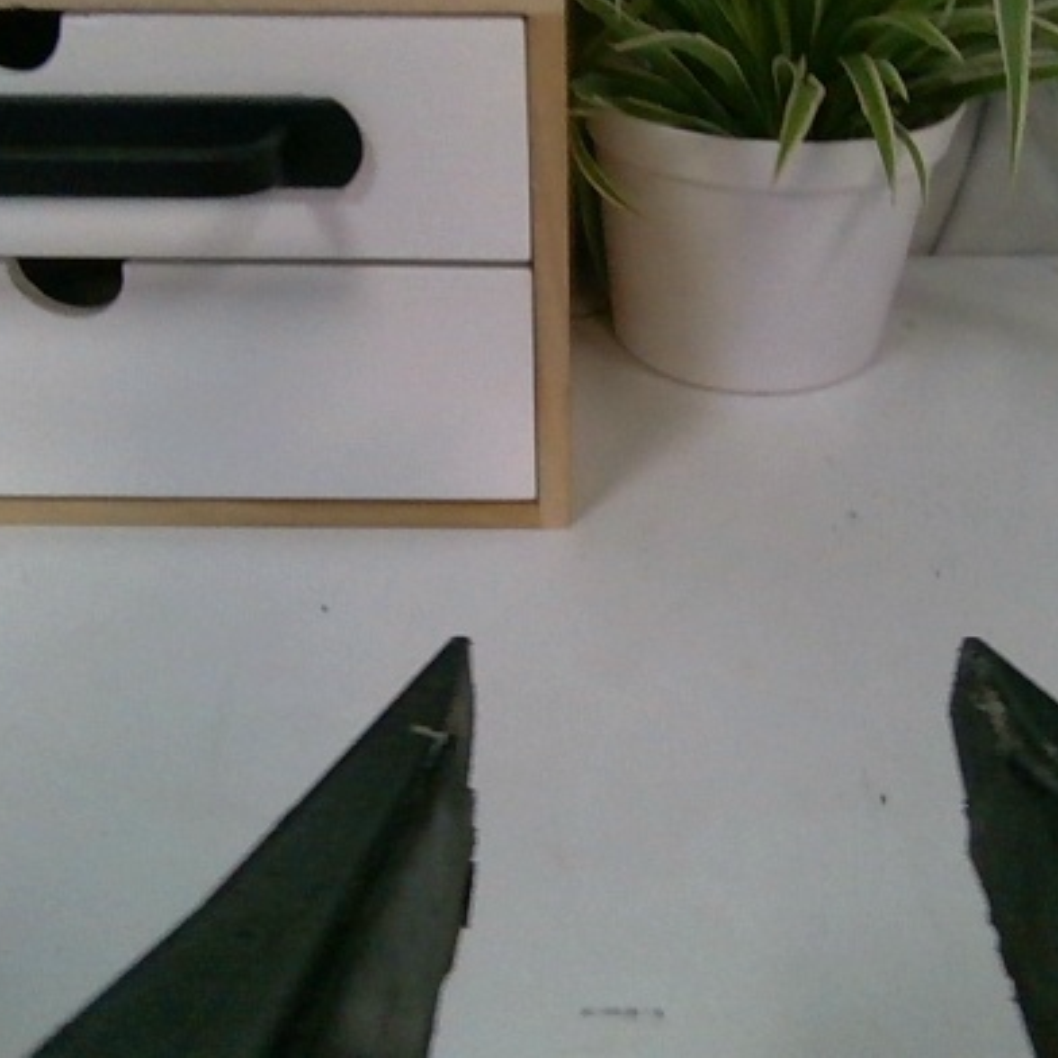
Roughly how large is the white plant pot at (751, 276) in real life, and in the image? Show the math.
True size ≈ 14.2 cm
Opposite edges: (606, 245), (901, 277)
Size in pixels = sqrt((901 - 606)^2 + (277 - 245)^2) = 297 px
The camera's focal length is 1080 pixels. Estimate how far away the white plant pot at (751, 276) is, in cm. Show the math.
Distance = focal length * true size / size in pixels = 1080 * 14.2 / 297 = 51.6 cm
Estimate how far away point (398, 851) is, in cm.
7.2
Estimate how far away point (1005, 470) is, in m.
0.48
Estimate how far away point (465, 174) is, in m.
0.35
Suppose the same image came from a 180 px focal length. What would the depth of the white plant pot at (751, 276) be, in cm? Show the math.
Distance = focal length * true size / size in pixels = 180 * 14.2 / 297 = 8.6 cm
